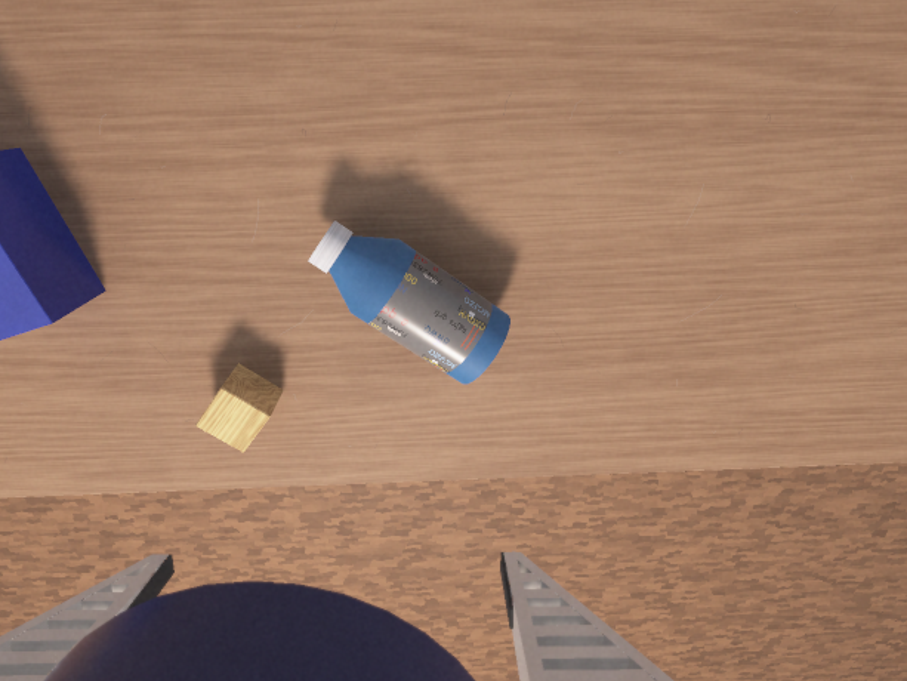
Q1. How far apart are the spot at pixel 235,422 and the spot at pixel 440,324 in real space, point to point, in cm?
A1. 16.1 centimeters

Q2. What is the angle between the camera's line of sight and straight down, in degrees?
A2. 24 deg

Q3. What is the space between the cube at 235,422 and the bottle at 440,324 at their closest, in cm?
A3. 9.4 centimeters

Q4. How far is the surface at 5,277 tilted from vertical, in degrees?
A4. 90 deg

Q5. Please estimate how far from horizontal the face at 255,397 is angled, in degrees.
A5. 89 deg

